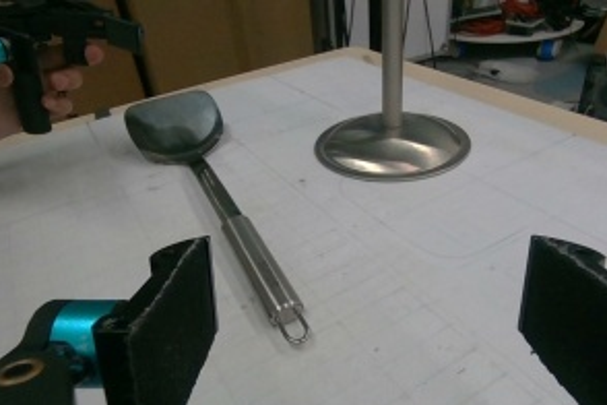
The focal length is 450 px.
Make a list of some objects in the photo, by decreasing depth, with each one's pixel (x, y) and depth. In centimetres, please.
- cardboard box: [188, 42], 159.2 cm
- metal spatula: [180, 129], 44.8 cm
- metal stand: [391, 143], 40.7 cm

